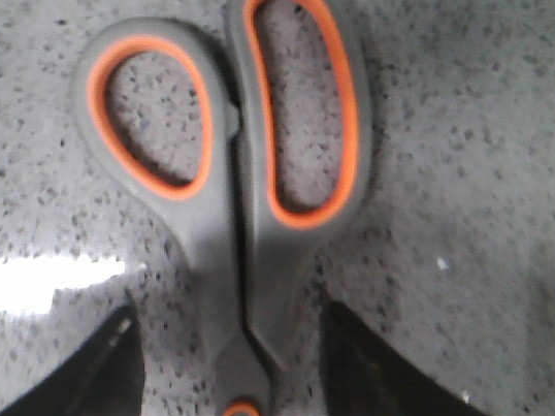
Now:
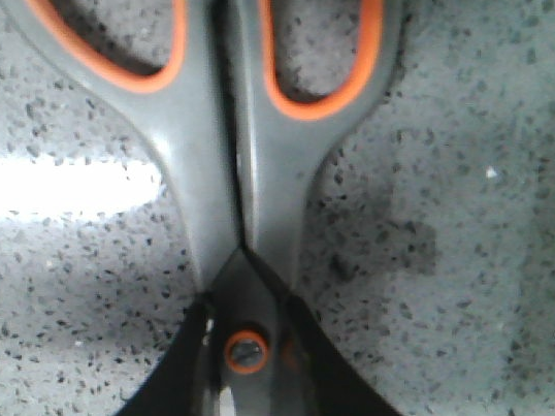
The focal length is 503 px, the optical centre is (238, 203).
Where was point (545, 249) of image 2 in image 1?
[496, 329]
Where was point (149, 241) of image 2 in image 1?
[165, 326]
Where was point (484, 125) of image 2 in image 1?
[430, 225]
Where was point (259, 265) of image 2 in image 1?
[257, 344]
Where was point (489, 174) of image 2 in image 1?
[440, 265]
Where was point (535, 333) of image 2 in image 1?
[497, 404]
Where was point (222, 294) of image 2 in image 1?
[226, 370]
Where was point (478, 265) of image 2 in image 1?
[441, 344]
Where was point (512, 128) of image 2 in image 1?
[453, 227]
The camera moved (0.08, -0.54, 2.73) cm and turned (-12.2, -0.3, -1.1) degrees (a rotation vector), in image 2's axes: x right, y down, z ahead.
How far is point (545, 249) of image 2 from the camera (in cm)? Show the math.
Same point in image 1: (496, 329)
Lens distortion: small
Without the rotation = (496, 329) rotated by (12.2, 0.3, 1.1) degrees = (490, 224)
Shift in x = 490 − 545 = -55 px
Pixels from centre = 490 − 238 = 252 px
Depth = (focal length × move right − pixels from centre × move ahead) ÷ shift = (503 × 0.08 − 252 × 2.73) ÷ (-55) = (40.24 − 687.96) ÷ (-55) = -647.72 ÷ (-55) = 11.8 cm
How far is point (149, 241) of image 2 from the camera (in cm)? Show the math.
Same point in image 1: (165, 326)
Lens distortion: small
Without the rotation = (165, 326) rotated by (12.2, 0.3, 1.1) degrees = (168, 215)
Shift in y = 215 − 241 = -26 px
Pixels from centre = 215 − 203 = 12 px
Depth = (focal length × move down − pixels from centre × move ahead) ÷ shift = (503 × (-0.54) − 12 × 2.73) ÷ (-26) = (-271.62 − 32.76) ÷ (-26) = -304.38 ÷ (-26) = 11.7 cm
